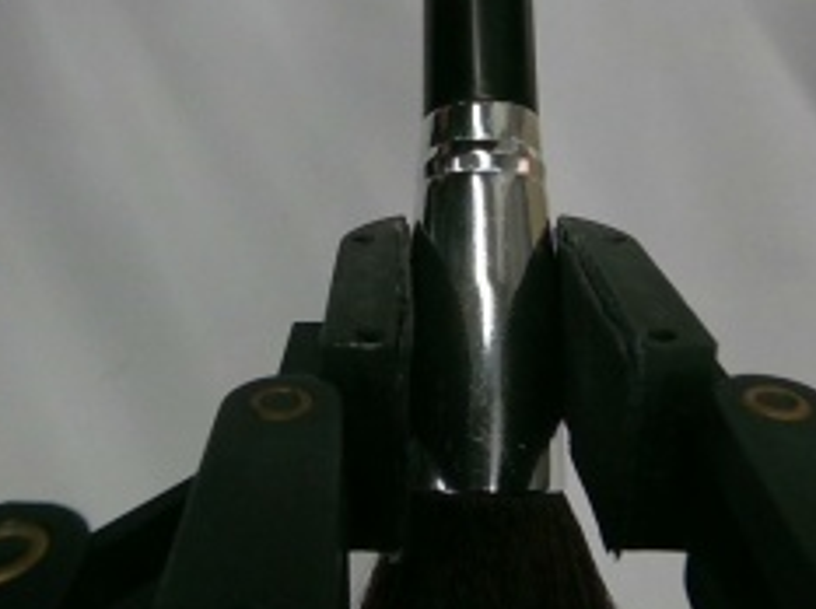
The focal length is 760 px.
the silver ferrule at (485, 386) length ... 4.1 centimetres.
the silver ferrule at (485, 386) span across ... 1.5 centimetres.
the brush at (485, 589) distance from lens ... 6.9 centimetres.
